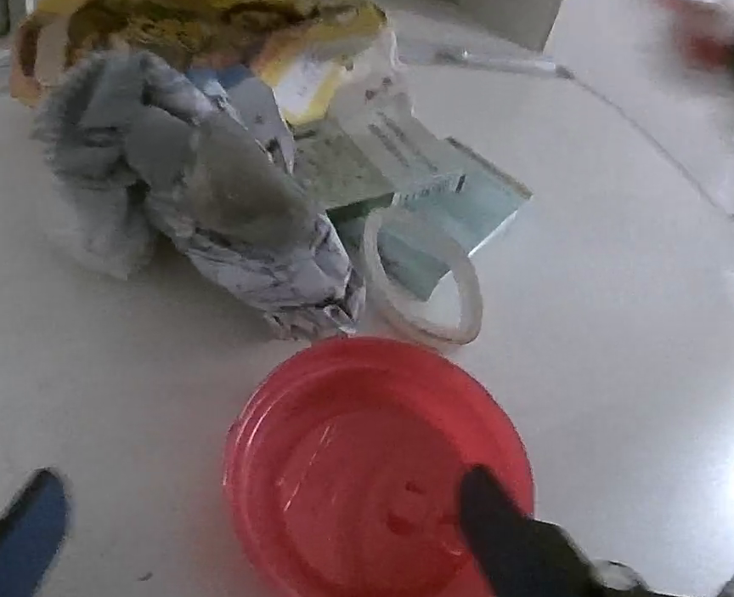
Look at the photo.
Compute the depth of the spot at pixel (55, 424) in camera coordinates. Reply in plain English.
The depth of the spot at pixel (55, 424) is 12.5 cm.
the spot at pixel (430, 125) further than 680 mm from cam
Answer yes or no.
No
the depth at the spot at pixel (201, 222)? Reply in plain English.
The camera sees the spot at pixel (201, 222) at a depth of 13.0 cm.
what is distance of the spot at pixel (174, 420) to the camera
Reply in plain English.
From the viewpoint of this photo, the spot at pixel (174, 420) is 13.9 cm away.
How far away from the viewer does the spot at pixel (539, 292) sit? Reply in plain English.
Seen from the camera, the spot at pixel (539, 292) lies at a depth of 22.6 cm.
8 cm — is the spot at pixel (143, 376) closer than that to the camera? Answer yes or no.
No
